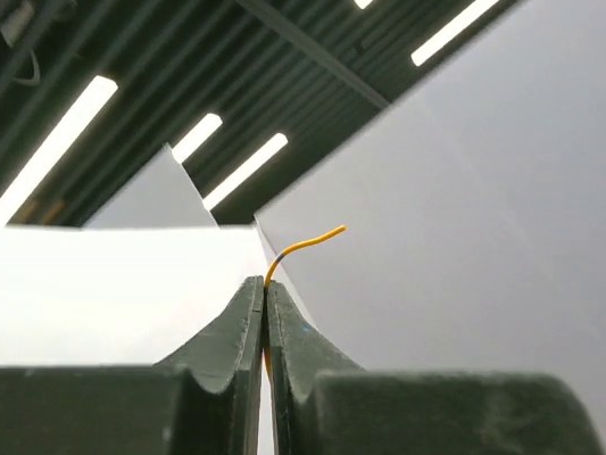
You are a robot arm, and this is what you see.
[request] How far does the spot at pixel 329,321 lie from the point of view of this shot? I need it in mm. Answer in JSON.
[reply] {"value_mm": 853}
[request] How far is the spot at pixel 588,107 away from the spot at pixel 545,190? I need it in mm. Answer in JSON.
[reply] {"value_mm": 129}
[request] between the spot at pixel 421,115 and the spot at pixel 588,107 which is further from camera
Answer in JSON.
[reply] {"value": "spot at pixel 421,115"}
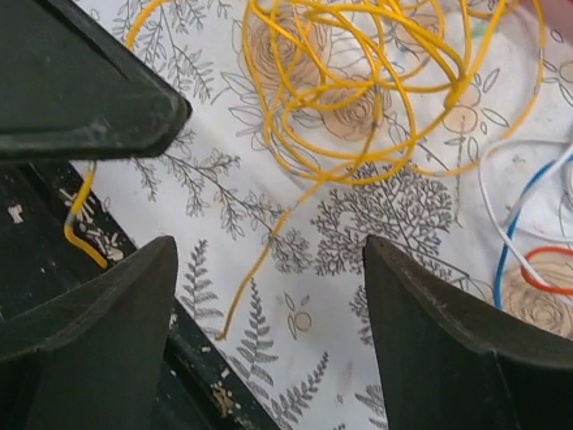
[request] How far does the spot at pixel 475,146 lie from the point of view of this shot? I need it in mm. Answer in JSON.
[reply] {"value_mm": 194}
[request] How far is the spot at pixel 340,387 away from the spot at pixel 331,375? I need it in mm. Answer in JSON.
[reply] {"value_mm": 6}
[request] between the spot at pixel 50,72 and the spot at pixel 331,375 which is further from camera
Answer in JSON.
[reply] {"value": "spot at pixel 331,375"}
